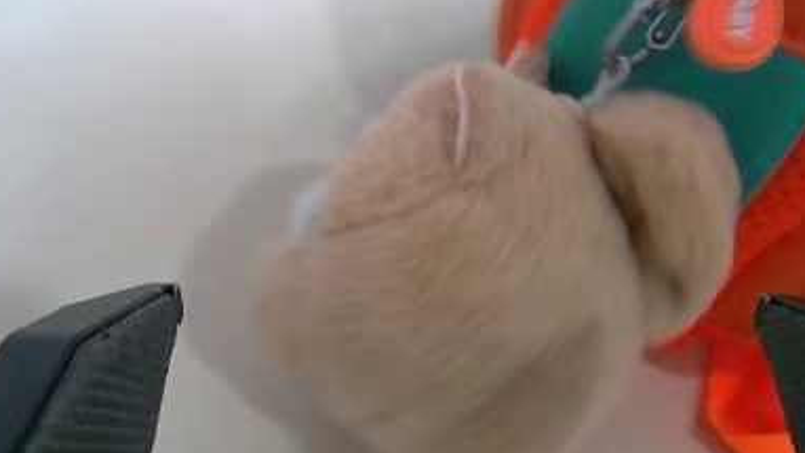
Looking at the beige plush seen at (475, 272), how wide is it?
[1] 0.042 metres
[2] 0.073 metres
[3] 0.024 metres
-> [2] 0.073 metres
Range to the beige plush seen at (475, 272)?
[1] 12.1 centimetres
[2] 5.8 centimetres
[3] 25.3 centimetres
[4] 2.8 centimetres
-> [1] 12.1 centimetres
